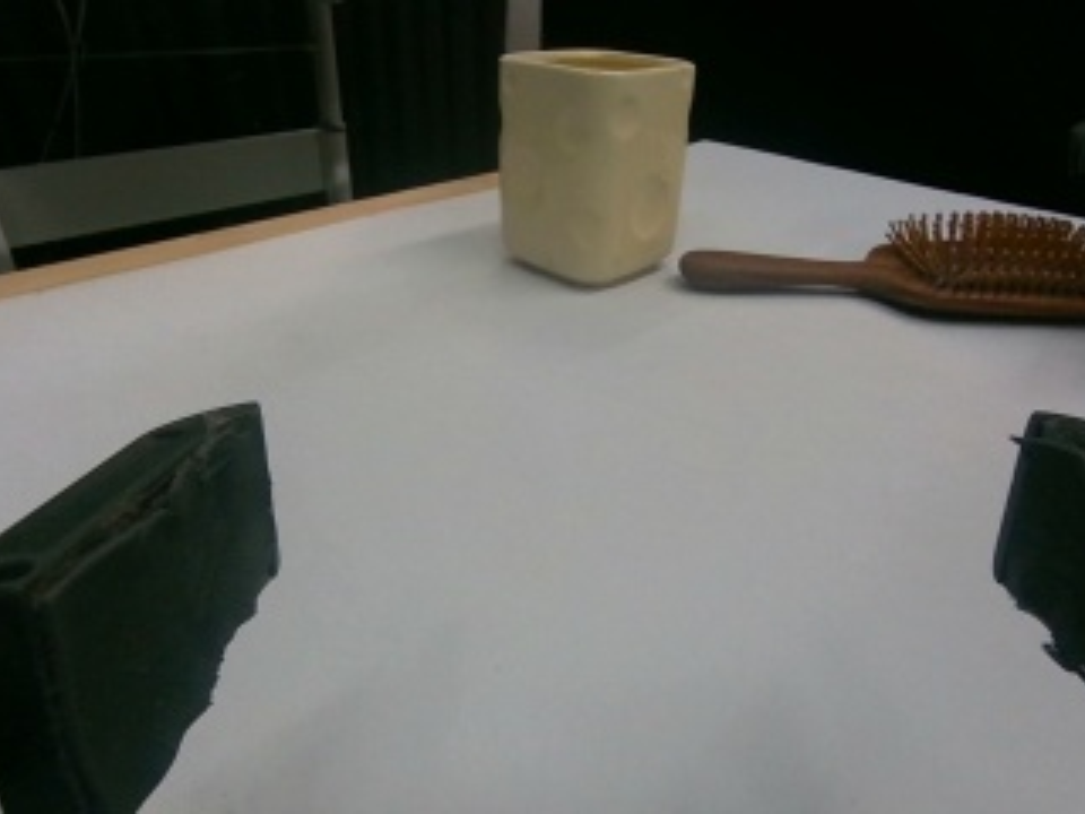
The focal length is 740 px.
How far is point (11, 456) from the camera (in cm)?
25.3
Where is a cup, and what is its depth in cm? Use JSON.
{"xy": [595, 103], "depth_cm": 34.6}
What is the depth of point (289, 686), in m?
0.179
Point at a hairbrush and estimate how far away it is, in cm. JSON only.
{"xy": [968, 262], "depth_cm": 38.5}
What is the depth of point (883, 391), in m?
0.319
